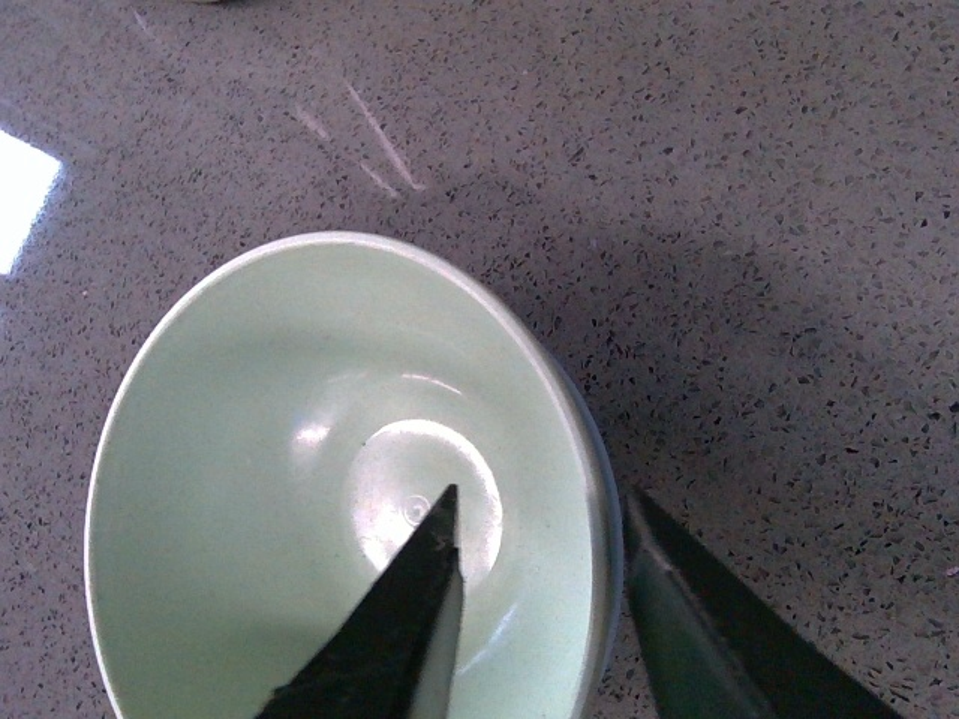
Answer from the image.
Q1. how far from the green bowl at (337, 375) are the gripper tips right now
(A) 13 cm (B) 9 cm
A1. B

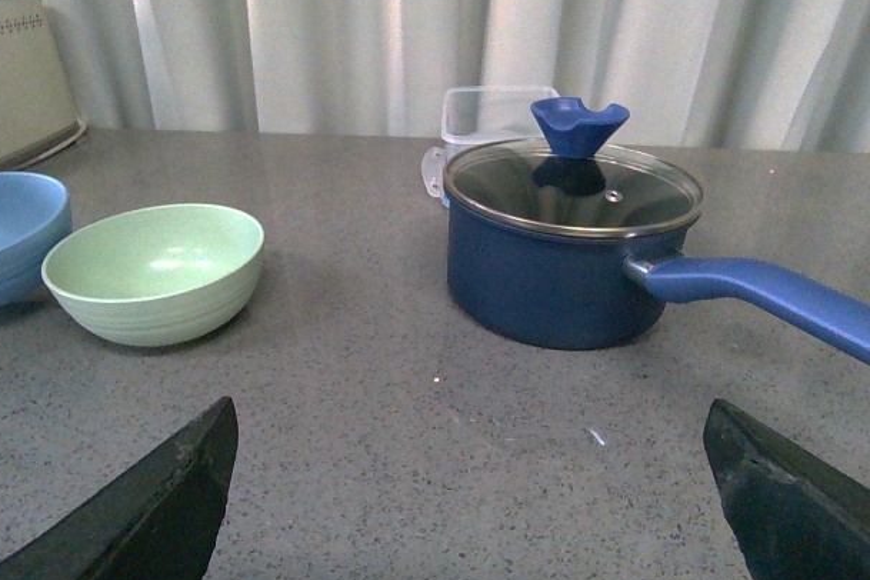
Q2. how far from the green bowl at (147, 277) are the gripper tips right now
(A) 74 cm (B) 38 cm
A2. B

